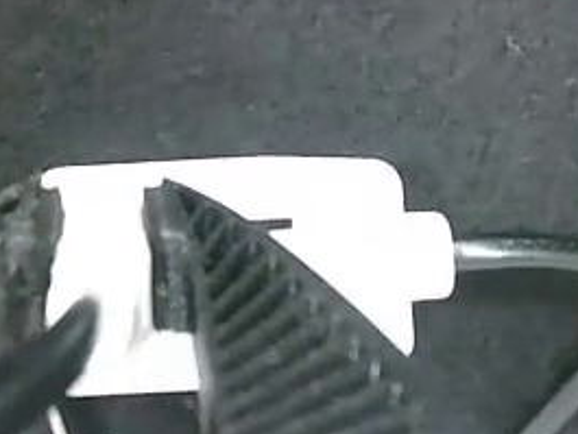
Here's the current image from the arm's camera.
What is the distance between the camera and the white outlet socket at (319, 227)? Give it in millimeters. The camera is 143 mm from the white outlet socket at (319, 227).
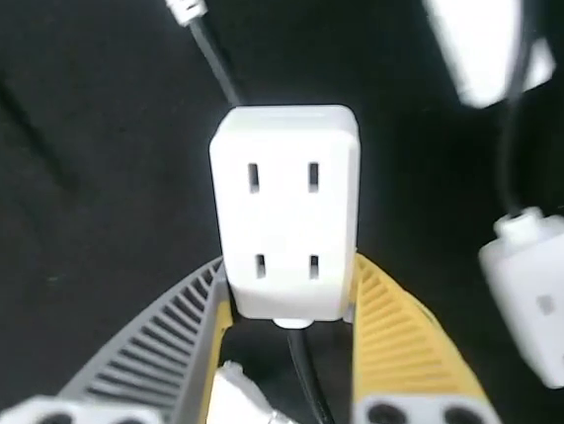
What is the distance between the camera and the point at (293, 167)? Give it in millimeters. The camera is 102 mm from the point at (293, 167).
